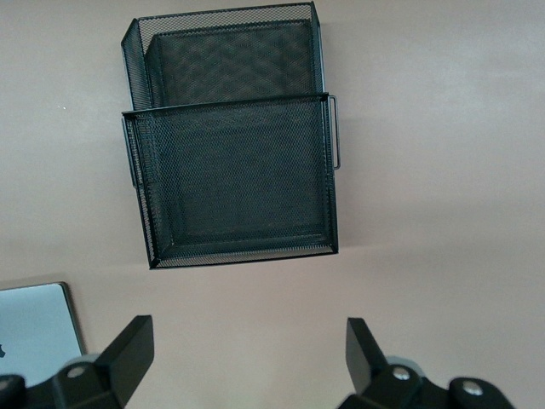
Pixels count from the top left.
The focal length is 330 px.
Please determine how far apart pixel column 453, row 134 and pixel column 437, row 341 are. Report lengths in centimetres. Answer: approximately 37.7 centimetres
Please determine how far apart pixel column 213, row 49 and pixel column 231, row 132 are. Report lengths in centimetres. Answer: approximately 13.1 centimetres
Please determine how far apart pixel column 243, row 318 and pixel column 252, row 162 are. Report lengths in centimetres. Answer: approximately 28.4 centimetres
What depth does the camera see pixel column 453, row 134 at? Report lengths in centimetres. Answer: approximately 54.2 centimetres
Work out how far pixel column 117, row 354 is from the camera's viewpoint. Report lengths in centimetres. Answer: approximately 11.7 centimetres
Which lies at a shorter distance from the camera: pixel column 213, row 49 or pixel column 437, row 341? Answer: pixel column 213, row 49
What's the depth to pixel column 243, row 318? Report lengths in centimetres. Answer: approximately 60.2 centimetres
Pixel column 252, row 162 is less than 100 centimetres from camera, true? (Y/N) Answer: Y
